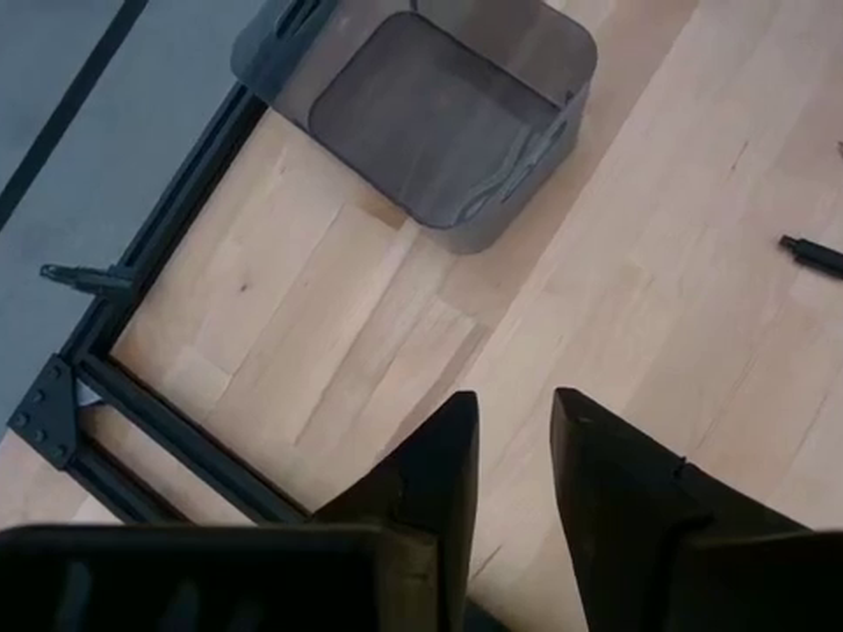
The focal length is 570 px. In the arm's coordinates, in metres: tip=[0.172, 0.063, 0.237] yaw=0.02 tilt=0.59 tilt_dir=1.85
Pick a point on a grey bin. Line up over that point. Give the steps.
Grey bin: at (432, 86)
Going straight down, the gripper lands at: (545, 439)
Error right in the image ≈ -0.070 m
Error up in the image ≈ 0.245 m
Image right, in the arm's axes = (cos(yaw), sin(yaw)) = (cos(0.02), sin(0.02)) = (1.000, 0.020)
Image up, in the arm's axes = (-sin(yaw), cos(yaw)) = (-0.020, 1.000)
Move = error right · image right + error up · image up = -0.070 · (1.000, 0.020) + 0.245 · (-0.020, 1.000) = (-0.075, 0.244) m
Target = tip + move = (0.172, 0.063) + (-0.075, 0.244) = (0.097, 0.307) m
Length of the move = √((-0.075)² + 0.244²) = 0.255 m
Lined up before moving (within 0.02 m)? 0.255 ≥ 0.02, so no
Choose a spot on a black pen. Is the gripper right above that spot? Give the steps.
Black pen: at (815, 255)
Going straight down, the gripper lands at: (545, 439)
Error right in the image ≈ 0.161 m
Error up in the image ≈ 0.104 m
Image right, in the arm's axes = (cos(yaw), sin(yaw)) = (cos(0.02), sin(0.02)) = (1.000, 0.020)
Image up, in the arm's axes = (-sin(yaw), cos(yaw)) = (-0.020, 1.000)
Move = error right · image right + error up · image up = 0.161 · (1.000, 0.020) + 0.104 · (-0.020, 1.000) = (0.159, 0.107) m
Target = tip + move = (0.172, 0.063) + (0.159, 0.107) = (0.331, 0.170) m
Length of the move = √(0.159² + 0.107²) = 0.192 m
Lined up (within 0.02 m)? 0.192 ≥ 0.02, so no
